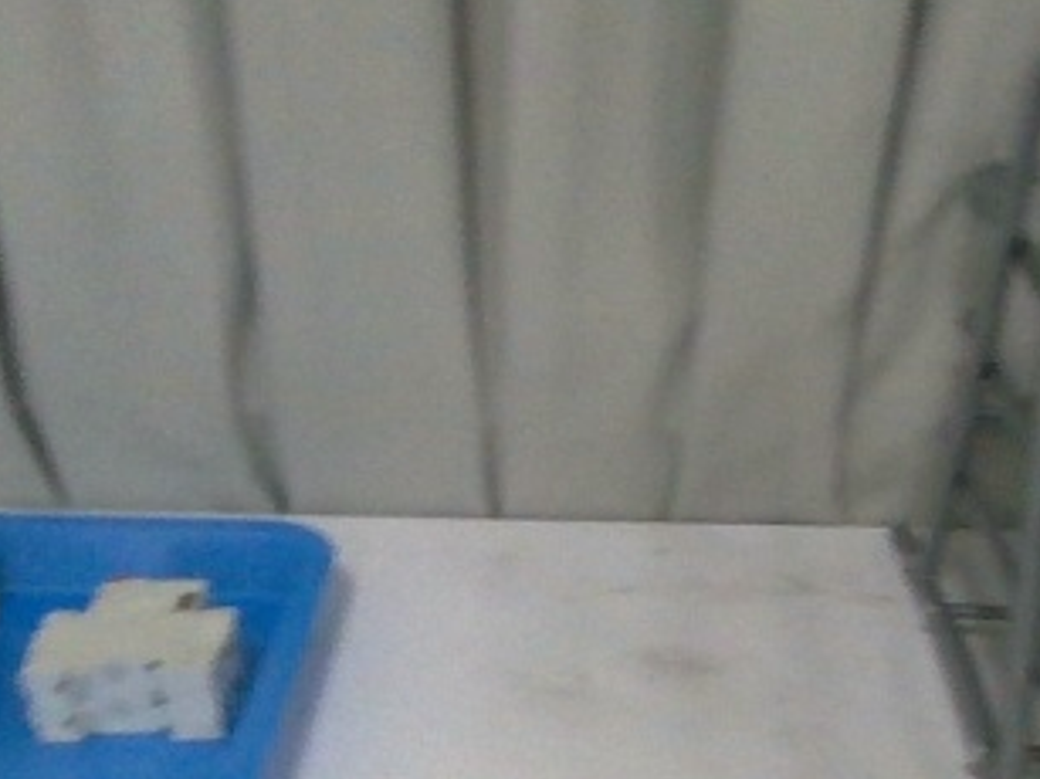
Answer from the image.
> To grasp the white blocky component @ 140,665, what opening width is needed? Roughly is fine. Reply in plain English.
Width-wise, the white blocky component @ 140,665 comes in at 0.08 m.
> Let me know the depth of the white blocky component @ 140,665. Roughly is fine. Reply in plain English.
Seen from the camera, the white blocky component @ 140,665 lies at a depth of 0.54 m.
